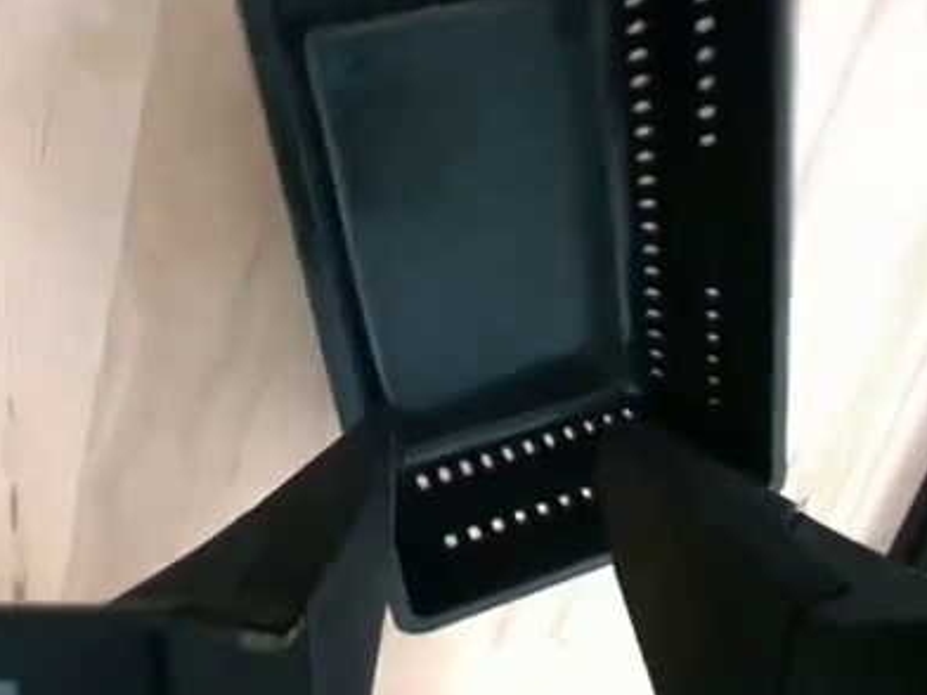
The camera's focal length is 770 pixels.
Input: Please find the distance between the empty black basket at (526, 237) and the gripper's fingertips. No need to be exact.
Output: 0.13 m
